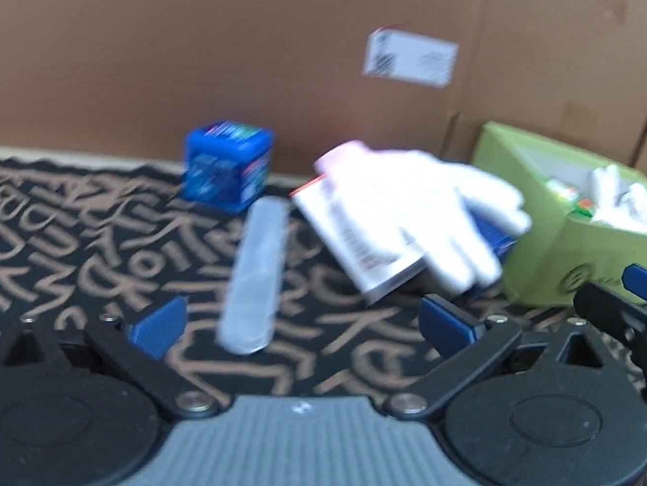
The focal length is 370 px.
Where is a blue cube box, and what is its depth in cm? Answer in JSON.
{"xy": [229, 165], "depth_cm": 26.6}
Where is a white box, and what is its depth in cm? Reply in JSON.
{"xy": [349, 243], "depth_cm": 24.6}
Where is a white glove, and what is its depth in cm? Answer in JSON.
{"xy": [422, 204], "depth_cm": 24.0}
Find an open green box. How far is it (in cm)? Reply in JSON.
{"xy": [545, 263], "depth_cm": 21.8}
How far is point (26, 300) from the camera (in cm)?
17.3
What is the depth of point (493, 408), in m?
0.053
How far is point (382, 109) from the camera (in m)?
0.322
